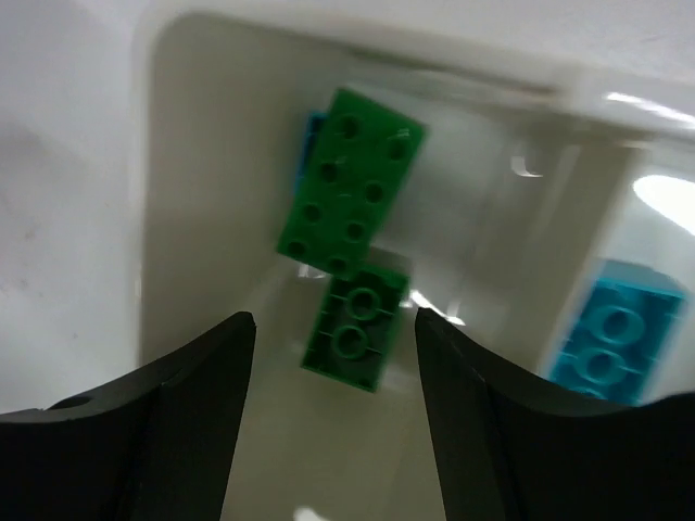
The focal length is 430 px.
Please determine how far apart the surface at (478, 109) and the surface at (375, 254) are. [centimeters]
7.0 cm
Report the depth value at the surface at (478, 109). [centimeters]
15.6 cm
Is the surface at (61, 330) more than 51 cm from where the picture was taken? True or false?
false
